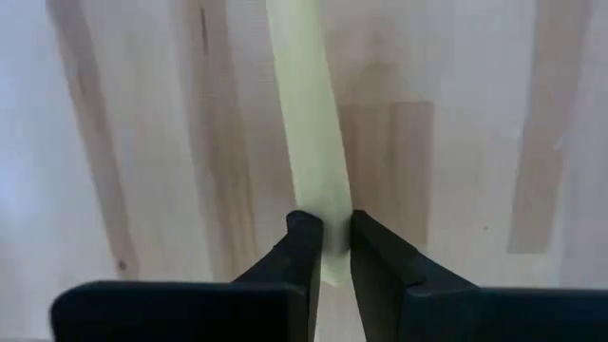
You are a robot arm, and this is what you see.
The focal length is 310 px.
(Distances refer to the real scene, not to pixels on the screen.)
Please determine how far apart point [89, 162] and point [408, 270] are.
4.8 inches

Tell which is farther away: point [89, 162] or point [408, 270].
Point [89, 162]

what depth is point [142, 145] at
4.5 inches

